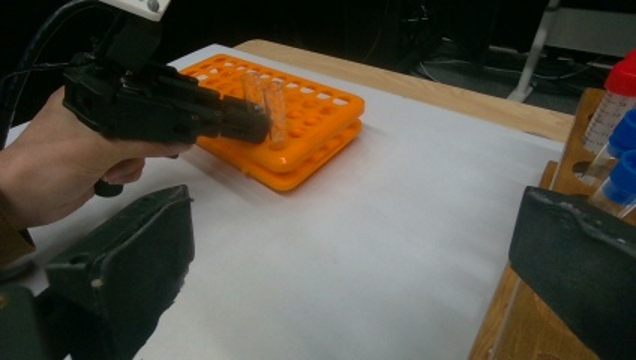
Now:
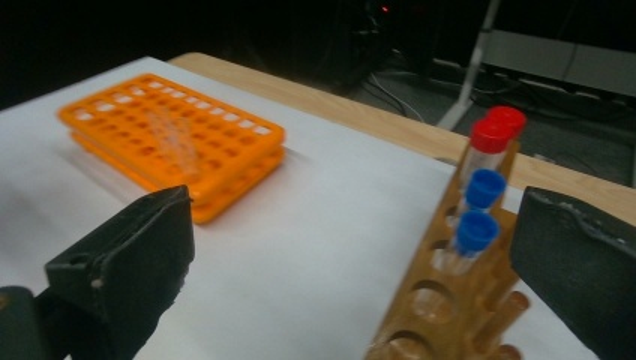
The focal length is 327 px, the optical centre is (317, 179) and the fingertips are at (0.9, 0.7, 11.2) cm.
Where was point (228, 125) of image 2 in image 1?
[305, 96]
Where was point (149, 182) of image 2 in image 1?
[231, 152]
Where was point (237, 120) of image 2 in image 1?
[313, 93]
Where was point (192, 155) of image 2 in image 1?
[277, 122]
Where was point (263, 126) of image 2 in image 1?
[339, 98]
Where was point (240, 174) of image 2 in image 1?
[322, 144]
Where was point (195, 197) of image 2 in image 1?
[280, 164]
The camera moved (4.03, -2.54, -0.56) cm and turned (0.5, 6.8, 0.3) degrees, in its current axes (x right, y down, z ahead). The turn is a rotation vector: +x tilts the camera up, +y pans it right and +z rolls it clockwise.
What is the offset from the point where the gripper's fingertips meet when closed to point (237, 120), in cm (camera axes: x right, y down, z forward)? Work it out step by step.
Match in image 1: (313, 93)
Lens distortion: small
With the camera's turn undone = (313, 93) rotated by (-0.5, -6.8, -0.3) degrees = (274, 95)
Parallax in x = 274 − 237 = 37 px
Pixels from centre = 274 − 317 = -43 px
Depth = (focal length × move right − pixels from centre × move ahead) / parallax = (327 × 4.03 − (-43) × (-0.56)) / 37 = (1317.81 − 24.08) / 37 = 1293.73 / 37 = 35.0 cm
Right of the camera = (x − centre x) × depth / focal length = (237 − 317) × 35.0 / 327 = -8.6 cm
Down from the camera = (y − centre y) × depth / focal length = (120 − 179) × 35.0 / 327 = -6.3 cm
From the fingertips = (right, down, depth) − fingertips = (-8.6, -6.3, 35.0) − (0.9, 0.7, 11.2) = (-9.5, -7.0, 23.8) cm
If I closed now, would that point be between the fingertips? no
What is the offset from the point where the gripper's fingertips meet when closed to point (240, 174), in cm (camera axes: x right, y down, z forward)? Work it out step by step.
Match in image 1: (322, 144)
Lens distortion: small
With the camera's turn undone = (322, 144) rotated by (-0.5, -6.8, -0.3) degrees = (283, 147)
Parallax in x = 283 − 240 = 43 px
Pixels from centre = 283 − 317 = -34 px
Depth = (focal length × move right − pixels from centre × move ahead) / parallax = (327 × 4.03 − (-34) × (-0.56)) / 43 = (1317.81 − 19.04) / 43 = 1298.77 / 43 = 30.2 cm
Right of the camera = (x − centre x) × depth / focal length = (240 − 317) × 30.2 / 327 = -7.1 cm
Down from the camera = (y − centre y) × depth / focal length = (174 − 179) × 30.2 / 327 = -0.5 cm
From the fingertips = (right, down, depth) − fingertips = (-7.1, -0.5, 30.2) − (0.9, 0.7, 11.2) = (-8.0, -1.2, 19.0) cm
If I closed now, would that point be between the fingertips? no
